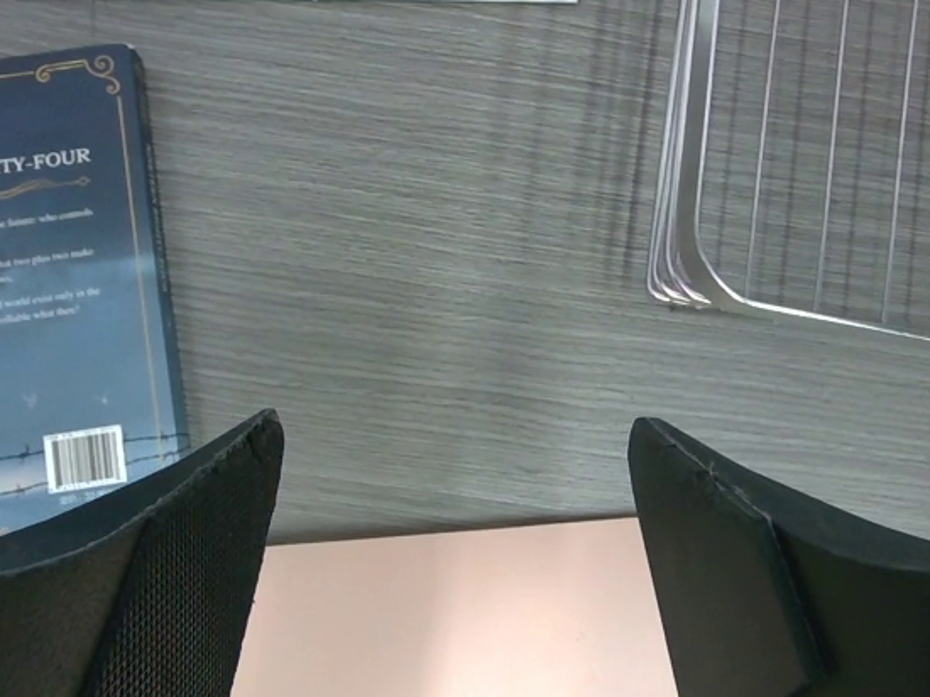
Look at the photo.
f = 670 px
- From the camera's perspective, should a hand pushing the blue book at (36, 279) sideways toward the gripper start on its left or right side?
1: right
2: left
- 2
- Would you be wrong to say the rack at (847, 129) is in neither the centre nor the right of the picture?
1: yes
2: no
- 1
